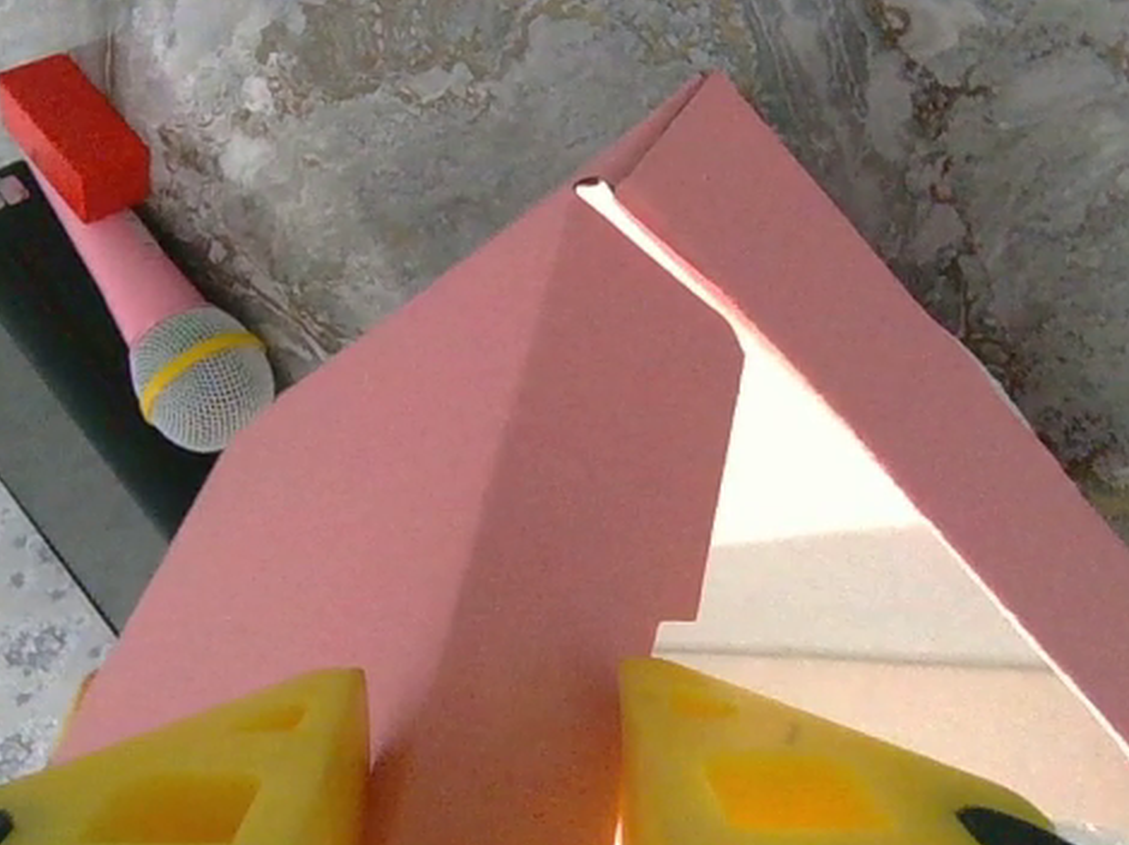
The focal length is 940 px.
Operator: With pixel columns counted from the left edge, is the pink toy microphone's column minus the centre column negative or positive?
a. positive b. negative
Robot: b. negative
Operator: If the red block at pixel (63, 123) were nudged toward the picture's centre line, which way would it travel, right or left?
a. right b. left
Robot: a. right
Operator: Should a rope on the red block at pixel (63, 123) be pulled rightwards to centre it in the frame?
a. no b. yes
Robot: b. yes
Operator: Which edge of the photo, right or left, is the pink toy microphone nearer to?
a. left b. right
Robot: a. left
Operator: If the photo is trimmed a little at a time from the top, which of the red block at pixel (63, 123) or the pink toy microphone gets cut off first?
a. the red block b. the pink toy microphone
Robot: a. the red block
